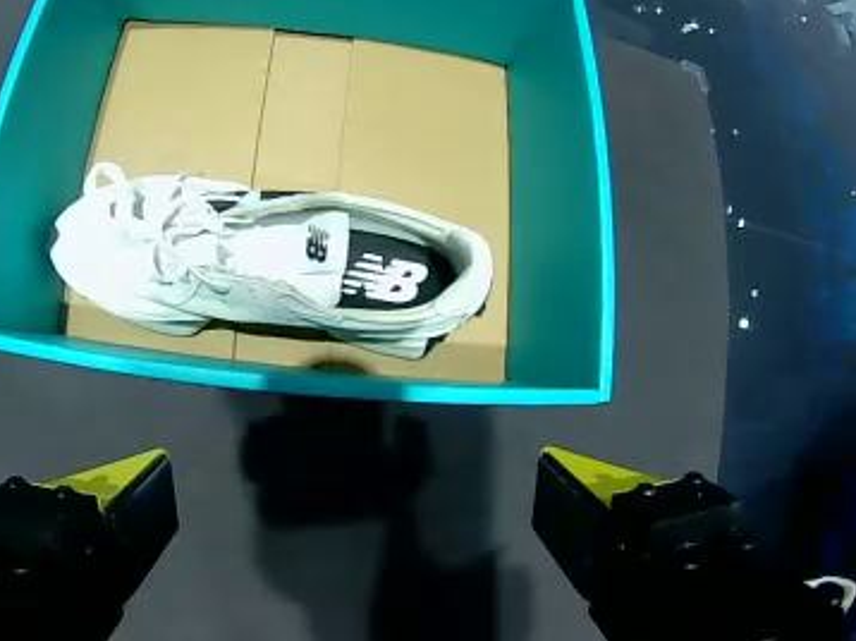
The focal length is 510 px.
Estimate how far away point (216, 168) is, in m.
0.381
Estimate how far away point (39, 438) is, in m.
0.337
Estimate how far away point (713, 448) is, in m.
0.410
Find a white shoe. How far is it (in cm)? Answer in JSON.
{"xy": [261, 269], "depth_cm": 27.9}
